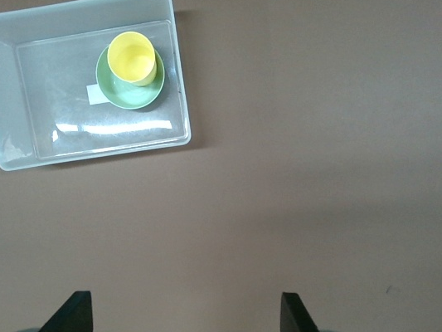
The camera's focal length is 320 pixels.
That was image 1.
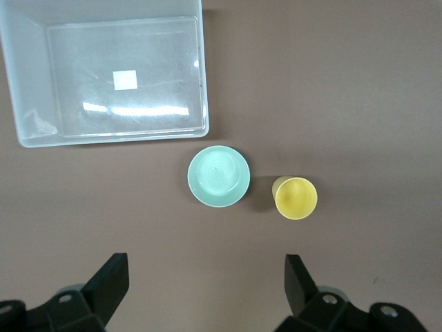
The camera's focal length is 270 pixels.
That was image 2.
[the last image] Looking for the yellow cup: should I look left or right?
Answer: right
